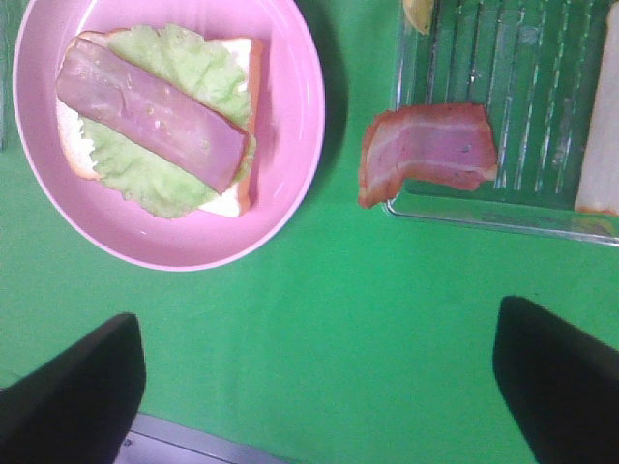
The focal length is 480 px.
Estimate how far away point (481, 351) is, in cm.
30.6
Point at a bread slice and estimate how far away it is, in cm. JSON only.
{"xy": [233, 202], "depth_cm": 29.8}
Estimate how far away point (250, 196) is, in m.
0.313
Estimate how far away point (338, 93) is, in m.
0.298
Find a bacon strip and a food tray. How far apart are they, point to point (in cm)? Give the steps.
Bacon strip: at (439, 144), depth ~ 28.4 cm
Food tray: at (523, 58), depth ~ 27.0 cm
Gap in the image plane ~ 6.2 cm
Depth gap = 28.4 - 27.0 = 1.4 cm
Straight-line distance = sqrt(gap in the image plane**2 + depth gap**2) = sqrt(6.2**2 + 1.4**2) = 6.4 cm
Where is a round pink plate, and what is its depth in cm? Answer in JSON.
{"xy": [200, 241], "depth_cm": 32.3}
